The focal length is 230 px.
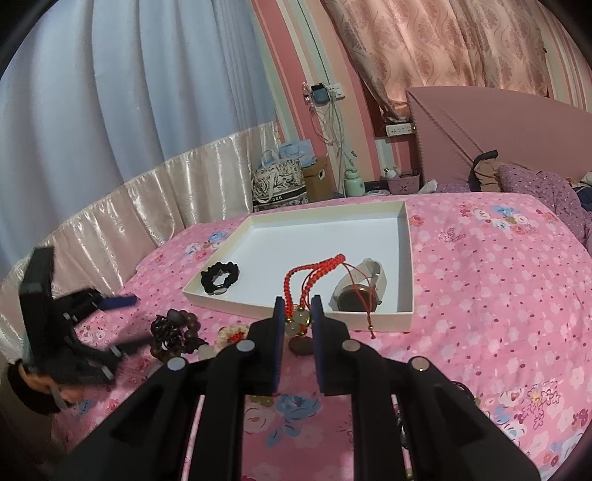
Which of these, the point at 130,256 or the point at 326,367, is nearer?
the point at 326,367

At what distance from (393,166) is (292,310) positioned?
1241 mm

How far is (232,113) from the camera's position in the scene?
0.749 m

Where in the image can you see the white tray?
(405,236)

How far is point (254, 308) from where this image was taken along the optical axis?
0.262 m

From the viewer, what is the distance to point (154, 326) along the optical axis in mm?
269

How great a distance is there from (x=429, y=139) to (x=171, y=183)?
44.67 inches

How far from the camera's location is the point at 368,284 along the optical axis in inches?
9.17

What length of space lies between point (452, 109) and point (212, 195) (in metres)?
1.188

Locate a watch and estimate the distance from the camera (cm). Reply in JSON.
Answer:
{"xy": [359, 292], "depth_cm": 22.2}

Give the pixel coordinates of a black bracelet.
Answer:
[218,278]

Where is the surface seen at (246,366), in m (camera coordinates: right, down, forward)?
(-0.017, 0.043, 0.070)

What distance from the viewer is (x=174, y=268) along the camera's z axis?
0.456 m

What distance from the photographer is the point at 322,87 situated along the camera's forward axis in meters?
1.008

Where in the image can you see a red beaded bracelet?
(296, 286)

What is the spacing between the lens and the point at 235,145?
2.619 ft

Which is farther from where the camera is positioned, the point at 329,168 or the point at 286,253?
the point at 329,168

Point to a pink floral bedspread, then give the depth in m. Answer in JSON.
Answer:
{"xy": [481, 296], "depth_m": 0.187}

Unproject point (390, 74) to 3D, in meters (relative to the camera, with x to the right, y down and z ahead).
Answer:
(0.478, -0.863, 0.857)

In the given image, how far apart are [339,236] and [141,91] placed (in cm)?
69.1

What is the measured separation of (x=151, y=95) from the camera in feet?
1.597

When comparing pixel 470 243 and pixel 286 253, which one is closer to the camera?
pixel 470 243
